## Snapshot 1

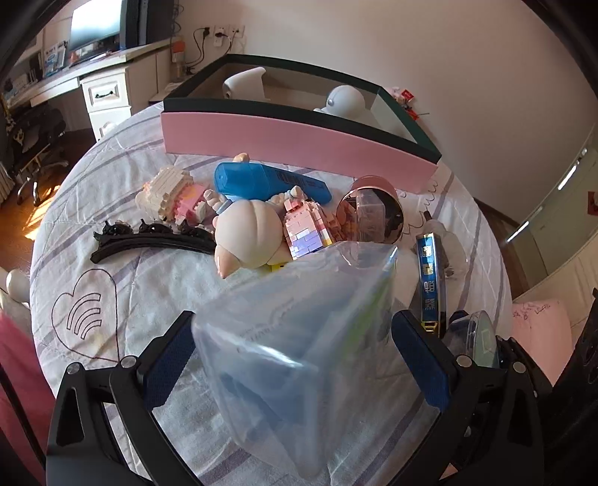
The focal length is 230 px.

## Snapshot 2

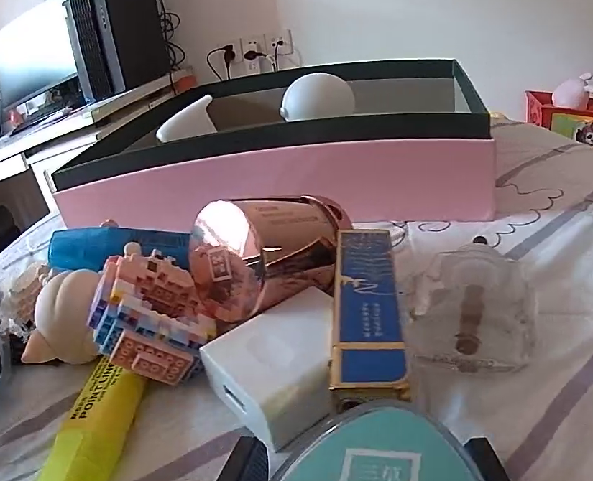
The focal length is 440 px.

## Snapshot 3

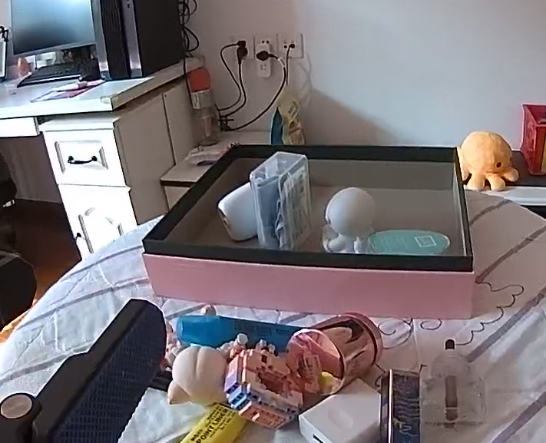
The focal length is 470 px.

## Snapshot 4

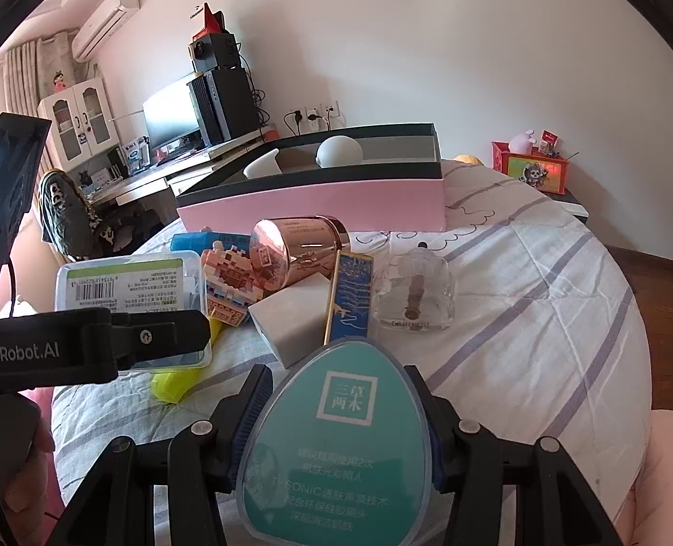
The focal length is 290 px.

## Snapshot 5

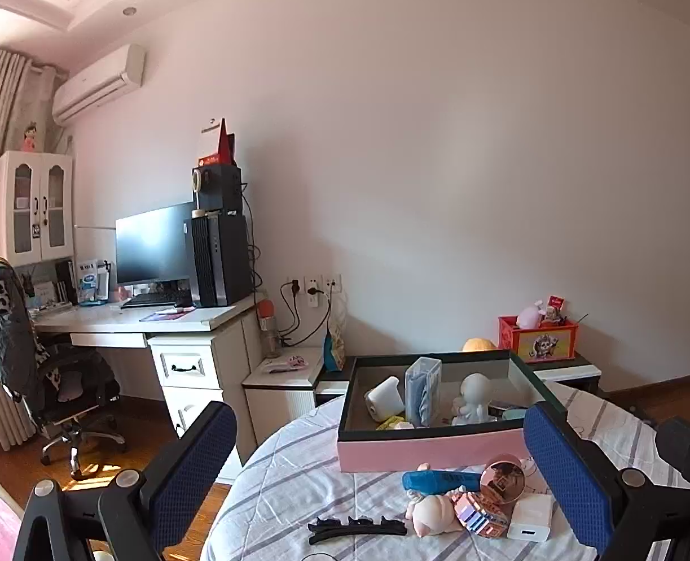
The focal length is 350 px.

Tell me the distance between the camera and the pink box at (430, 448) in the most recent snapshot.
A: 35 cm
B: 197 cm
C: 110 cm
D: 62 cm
A

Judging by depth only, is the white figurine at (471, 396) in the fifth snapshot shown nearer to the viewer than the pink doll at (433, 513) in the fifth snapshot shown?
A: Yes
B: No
B

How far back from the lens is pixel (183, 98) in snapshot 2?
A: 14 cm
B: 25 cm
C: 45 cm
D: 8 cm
C

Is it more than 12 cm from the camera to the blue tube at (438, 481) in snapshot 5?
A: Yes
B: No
A

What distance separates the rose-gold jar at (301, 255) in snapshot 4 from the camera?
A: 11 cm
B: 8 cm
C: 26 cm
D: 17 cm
D

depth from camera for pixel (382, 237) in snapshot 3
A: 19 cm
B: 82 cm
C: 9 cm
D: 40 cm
D

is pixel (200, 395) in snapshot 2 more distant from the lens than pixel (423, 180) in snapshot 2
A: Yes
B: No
B

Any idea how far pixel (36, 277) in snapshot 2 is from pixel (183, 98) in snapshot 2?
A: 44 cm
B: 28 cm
B

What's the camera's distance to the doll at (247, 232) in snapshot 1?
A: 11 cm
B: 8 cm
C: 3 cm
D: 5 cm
A

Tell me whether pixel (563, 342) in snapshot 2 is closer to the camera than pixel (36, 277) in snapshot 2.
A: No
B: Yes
B

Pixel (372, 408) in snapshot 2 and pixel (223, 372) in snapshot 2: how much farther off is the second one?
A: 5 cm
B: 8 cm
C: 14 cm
A

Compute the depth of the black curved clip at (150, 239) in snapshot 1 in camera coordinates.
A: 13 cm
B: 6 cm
A

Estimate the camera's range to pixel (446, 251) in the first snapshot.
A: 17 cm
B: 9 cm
A

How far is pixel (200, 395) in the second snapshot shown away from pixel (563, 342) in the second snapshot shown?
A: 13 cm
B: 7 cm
A

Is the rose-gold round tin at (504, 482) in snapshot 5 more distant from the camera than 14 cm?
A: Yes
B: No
A

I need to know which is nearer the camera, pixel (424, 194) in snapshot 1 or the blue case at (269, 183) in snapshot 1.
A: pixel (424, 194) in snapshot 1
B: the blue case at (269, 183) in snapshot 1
B

